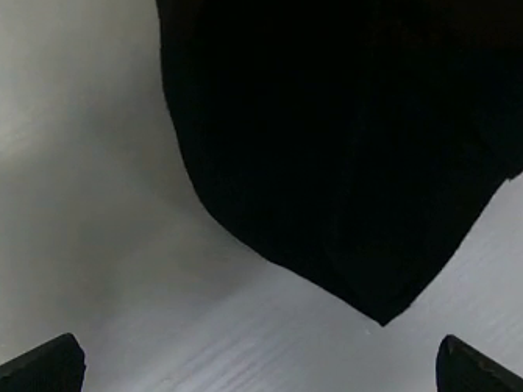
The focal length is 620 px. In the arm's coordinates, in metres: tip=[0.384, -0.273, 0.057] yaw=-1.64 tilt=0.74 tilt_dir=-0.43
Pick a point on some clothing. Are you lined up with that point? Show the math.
Clothing: at (364, 44)
Spot straight below the gripper: (218, 303)
Gap right in the picture ≈ 0.039 m
Gap up in the picture ≈ 0.076 m
Picture right, in the arm's axes = (cos(yaw), sin(yaw)) = (cos(-1.64), sin(-1.64)) = (-0.069, -0.998)
Picture up, in the arm's axes = (-sin(yaw), cos(yaw)) = (0.998, -0.069)
Move = gap right * picture right + gap up * picture up = 0.039 * (-0.069, -0.998) + 0.076 * (0.998, -0.069) = (0.073, -0.044) m
New position = tip + move = (0.384, -0.273) + (0.073, -0.044) = (0.457, -0.317) m
Distance to move = sqrt(0.073^2 + (-0.044)^2) = 0.085 m
Lined up (within 0.02 m)? 0.085 >= 0.02, so no
